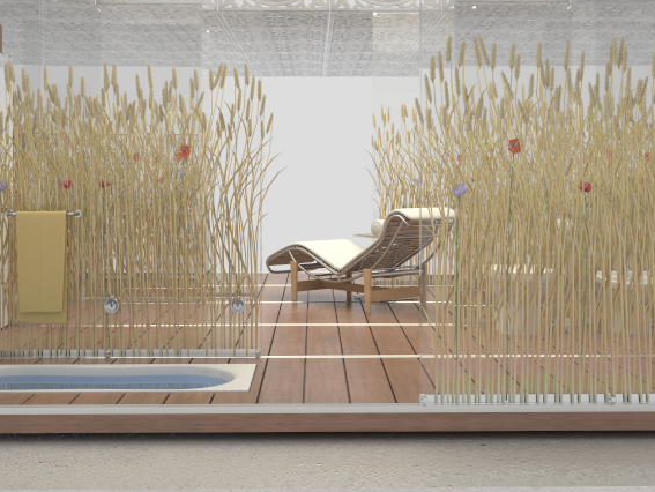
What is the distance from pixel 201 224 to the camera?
599 cm

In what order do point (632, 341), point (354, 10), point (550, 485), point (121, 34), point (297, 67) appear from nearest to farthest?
point (550, 485)
point (632, 341)
point (121, 34)
point (354, 10)
point (297, 67)

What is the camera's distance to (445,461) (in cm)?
452

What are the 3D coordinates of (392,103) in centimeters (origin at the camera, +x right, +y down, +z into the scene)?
(62, -136, 967)

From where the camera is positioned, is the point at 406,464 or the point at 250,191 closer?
the point at 406,464

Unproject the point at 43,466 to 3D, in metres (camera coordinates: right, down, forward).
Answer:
(-1.21, 0.93, 4.46)

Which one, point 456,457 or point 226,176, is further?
point 226,176

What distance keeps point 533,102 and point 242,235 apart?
2027 mm

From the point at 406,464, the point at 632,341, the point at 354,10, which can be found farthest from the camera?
the point at 354,10

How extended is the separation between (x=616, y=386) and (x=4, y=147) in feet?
11.9

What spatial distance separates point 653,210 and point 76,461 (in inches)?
112

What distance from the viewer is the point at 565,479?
425 centimetres

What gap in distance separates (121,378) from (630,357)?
2691mm

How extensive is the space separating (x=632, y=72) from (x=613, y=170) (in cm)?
47

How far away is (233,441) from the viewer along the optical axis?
484 centimetres

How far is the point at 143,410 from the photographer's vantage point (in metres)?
4.82

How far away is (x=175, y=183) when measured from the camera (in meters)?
5.97

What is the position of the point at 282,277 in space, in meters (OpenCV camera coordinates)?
(-0.46, 0.32, 10.54)

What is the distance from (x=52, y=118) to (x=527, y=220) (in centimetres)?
286

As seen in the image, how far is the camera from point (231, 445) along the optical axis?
15.7 ft

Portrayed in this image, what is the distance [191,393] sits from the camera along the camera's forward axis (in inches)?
201

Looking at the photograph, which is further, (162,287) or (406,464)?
(162,287)

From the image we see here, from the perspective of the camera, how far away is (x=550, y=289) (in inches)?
188
